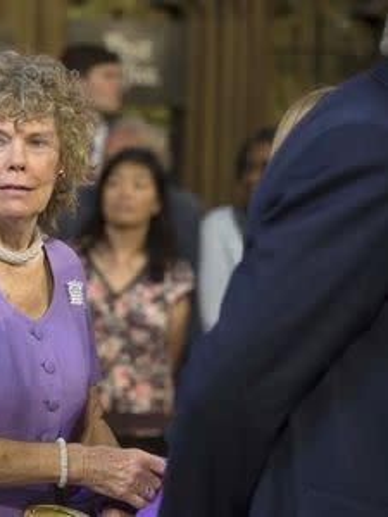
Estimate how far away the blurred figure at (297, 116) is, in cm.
420.2
